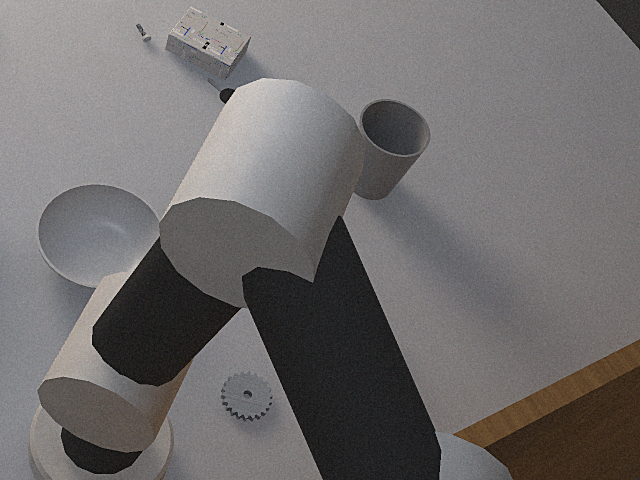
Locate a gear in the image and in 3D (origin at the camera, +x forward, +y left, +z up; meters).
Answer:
[243,404], at (1.185, 0.081, -0.174)

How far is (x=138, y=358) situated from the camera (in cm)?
88.2

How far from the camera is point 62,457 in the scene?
42.08 inches

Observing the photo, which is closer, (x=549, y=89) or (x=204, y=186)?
(x=204, y=186)

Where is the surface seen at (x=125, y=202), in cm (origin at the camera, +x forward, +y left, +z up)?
(127.1, 22.1, 4.3)

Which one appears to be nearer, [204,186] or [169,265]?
[204,186]

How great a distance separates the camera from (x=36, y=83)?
53.78 inches

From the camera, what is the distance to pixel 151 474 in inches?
42.66

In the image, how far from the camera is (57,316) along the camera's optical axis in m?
1.193

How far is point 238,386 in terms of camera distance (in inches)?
47.07

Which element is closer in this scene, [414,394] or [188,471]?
[414,394]

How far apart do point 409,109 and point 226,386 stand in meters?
0.419

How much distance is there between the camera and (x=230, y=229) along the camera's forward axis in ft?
2.283

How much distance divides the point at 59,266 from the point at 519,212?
602 mm

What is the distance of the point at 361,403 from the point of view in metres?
0.707

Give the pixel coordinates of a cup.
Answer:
(392, 136)

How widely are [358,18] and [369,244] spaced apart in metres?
0.395

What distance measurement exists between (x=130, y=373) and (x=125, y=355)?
0.075 feet

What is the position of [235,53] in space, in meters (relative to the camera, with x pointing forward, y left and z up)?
(1.447, 0.109, 0.241)
